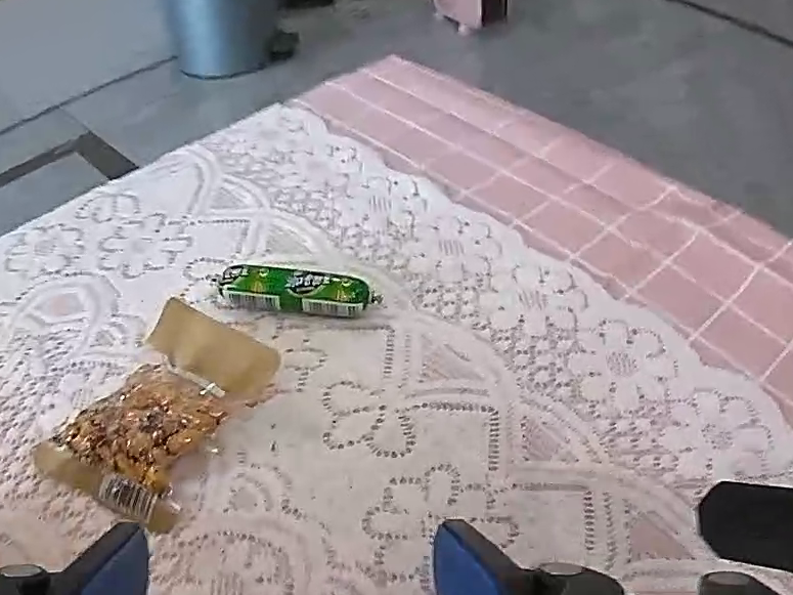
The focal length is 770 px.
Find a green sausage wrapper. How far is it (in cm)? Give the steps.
Position in the image: (296, 287)
Endpoints: (213, 281), (377, 299)
Size in the image = √((377 - 213)² + (299 - 281)²) = 165 px
Physical size ≈ 9.0 cm
Depth = focal length × physical size / size in the image = 770 × 9.0 / 165 = 42.0 cm
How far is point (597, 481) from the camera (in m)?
0.312
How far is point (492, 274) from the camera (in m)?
0.418
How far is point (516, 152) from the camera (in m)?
0.512
